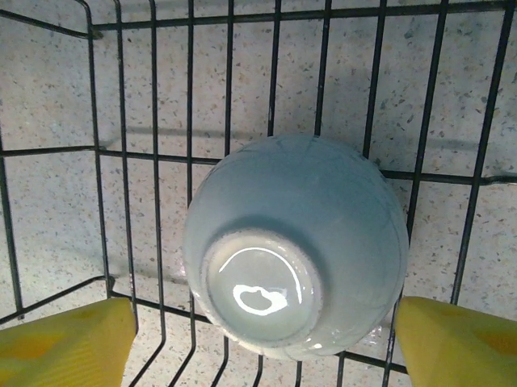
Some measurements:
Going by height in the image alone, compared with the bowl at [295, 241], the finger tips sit lower.
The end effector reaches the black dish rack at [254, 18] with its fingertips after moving 5 mm left, 85 mm up and 146 mm forward.
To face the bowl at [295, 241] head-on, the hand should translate 11 mm right and 8 mm up.
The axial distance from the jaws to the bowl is 26 mm.
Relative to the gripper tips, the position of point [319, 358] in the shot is lower.
